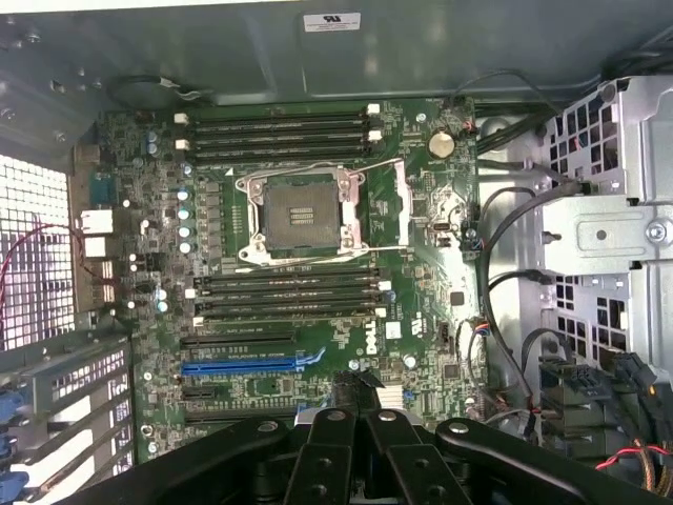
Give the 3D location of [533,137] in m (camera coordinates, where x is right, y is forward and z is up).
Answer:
(0.170, 0.353, 0.103)

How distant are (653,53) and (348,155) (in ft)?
0.67

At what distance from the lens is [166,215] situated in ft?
1.07

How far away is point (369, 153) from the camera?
1.063 feet

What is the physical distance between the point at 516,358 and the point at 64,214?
366 millimetres

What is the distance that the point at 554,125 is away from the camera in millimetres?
331

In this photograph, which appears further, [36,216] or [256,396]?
[256,396]

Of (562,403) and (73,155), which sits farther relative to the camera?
(73,155)

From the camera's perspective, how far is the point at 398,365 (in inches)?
13.06

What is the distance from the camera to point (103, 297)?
315mm

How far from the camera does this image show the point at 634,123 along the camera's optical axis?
0.26 m

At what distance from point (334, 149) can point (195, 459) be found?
274 mm

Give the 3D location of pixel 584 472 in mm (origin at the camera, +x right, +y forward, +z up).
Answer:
(50, 82, -43)

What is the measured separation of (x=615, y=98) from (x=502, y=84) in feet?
0.27

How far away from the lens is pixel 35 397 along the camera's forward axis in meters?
0.22

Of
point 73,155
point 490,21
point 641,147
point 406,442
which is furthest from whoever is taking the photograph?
point 73,155

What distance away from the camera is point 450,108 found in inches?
12.90

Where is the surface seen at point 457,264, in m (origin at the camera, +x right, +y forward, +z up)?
(0.098, 0.332, -0.006)

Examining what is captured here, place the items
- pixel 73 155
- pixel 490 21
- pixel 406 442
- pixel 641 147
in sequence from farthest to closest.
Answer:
pixel 73 155 > pixel 641 147 > pixel 490 21 > pixel 406 442

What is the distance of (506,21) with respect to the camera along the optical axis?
0.23m

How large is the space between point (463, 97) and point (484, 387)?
23.2cm

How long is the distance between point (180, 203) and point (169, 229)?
2.3 cm

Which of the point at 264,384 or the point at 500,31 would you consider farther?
the point at 264,384
